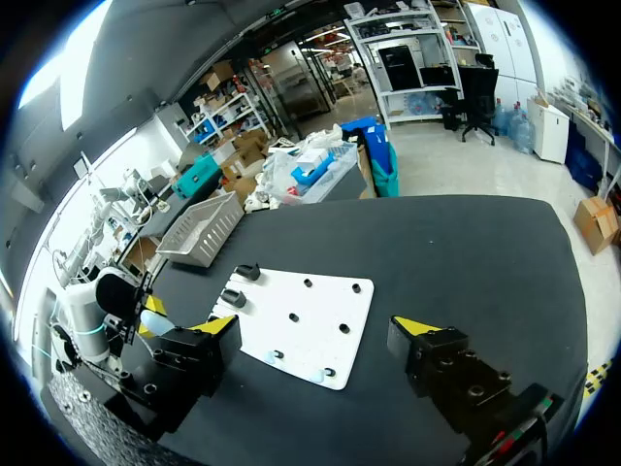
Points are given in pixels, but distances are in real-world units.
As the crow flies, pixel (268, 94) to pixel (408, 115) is 224 cm.
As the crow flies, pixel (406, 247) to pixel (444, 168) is 176 cm.
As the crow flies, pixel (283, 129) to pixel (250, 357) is 387 cm.
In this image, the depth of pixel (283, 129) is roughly 335 cm.
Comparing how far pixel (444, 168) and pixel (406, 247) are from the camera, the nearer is pixel (406, 247).
